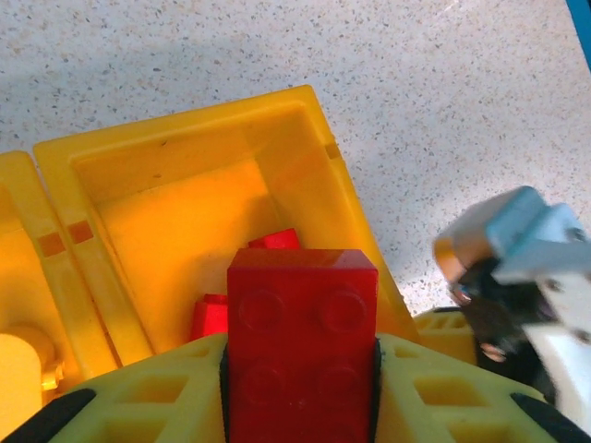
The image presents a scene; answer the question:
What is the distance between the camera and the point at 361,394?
0.250 ft

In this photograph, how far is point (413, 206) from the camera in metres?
0.288

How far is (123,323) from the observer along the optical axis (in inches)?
4.91

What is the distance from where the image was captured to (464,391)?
2.59 inches

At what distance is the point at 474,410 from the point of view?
57 millimetres

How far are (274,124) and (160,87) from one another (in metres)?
0.091

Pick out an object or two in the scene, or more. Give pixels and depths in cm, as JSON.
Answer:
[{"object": "red brick", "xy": [302, 315], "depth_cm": 7.5}]

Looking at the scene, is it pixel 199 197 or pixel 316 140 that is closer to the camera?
pixel 316 140

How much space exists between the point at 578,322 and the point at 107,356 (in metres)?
0.150

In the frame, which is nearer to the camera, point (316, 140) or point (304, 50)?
point (316, 140)

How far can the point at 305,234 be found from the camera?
208 millimetres

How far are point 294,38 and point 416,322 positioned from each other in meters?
0.216

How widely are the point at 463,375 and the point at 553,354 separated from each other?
0.228ft

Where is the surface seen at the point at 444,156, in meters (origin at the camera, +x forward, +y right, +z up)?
(0.311, 0.129, 0.056)

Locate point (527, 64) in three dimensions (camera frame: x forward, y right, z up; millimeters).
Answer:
(382, 250, 169)

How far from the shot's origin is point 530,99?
0.374m

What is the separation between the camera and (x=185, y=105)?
0.226m

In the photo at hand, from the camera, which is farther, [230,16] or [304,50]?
[304,50]
